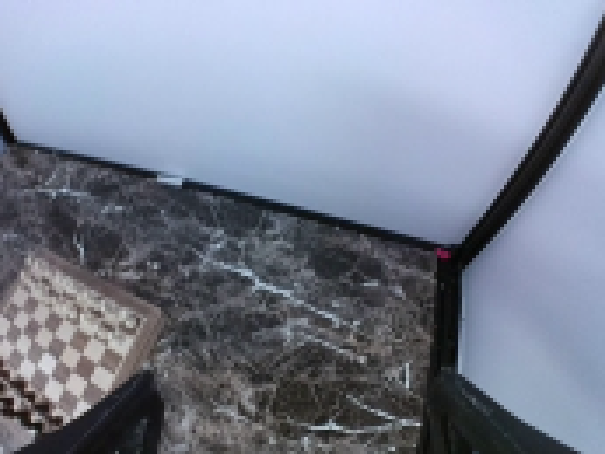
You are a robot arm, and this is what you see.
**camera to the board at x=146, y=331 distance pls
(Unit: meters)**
0.399m.

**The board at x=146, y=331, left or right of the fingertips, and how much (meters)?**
Left by 0.203m.

